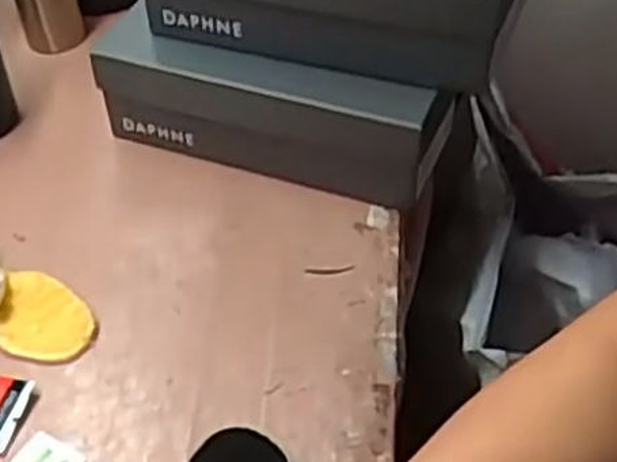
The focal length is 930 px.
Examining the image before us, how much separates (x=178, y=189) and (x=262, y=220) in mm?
88

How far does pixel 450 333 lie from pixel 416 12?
1.137 ft

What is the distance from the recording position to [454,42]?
70.4 cm

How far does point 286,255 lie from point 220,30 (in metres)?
0.20

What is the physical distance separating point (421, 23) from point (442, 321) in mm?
334

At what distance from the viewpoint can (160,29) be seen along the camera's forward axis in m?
0.81

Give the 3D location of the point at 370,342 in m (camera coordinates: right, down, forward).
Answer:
(0.046, 0.083, 0.695)

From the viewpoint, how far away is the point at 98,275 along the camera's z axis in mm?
745

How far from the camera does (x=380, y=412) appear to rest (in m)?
0.65

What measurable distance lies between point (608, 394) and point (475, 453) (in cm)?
6.5

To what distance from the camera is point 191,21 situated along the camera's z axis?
0.79 m

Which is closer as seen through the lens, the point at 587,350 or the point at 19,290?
the point at 587,350

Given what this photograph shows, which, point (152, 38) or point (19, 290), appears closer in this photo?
point (19, 290)

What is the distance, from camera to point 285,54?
770 millimetres

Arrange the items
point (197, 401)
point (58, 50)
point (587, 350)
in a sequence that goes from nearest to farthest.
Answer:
point (587, 350)
point (197, 401)
point (58, 50)

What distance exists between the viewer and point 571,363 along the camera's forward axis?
0.44 m

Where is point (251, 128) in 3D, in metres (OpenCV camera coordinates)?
(-0.048, -0.086, 0.787)

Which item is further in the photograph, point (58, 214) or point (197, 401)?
point (58, 214)

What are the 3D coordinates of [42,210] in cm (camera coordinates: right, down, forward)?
(-22.9, -1.8, 79.3)

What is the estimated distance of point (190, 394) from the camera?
2.193 ft

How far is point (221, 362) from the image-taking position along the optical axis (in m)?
0.69

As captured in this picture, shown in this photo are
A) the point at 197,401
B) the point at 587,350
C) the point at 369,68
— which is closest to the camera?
the point at 587,350

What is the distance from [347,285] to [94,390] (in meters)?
0.21
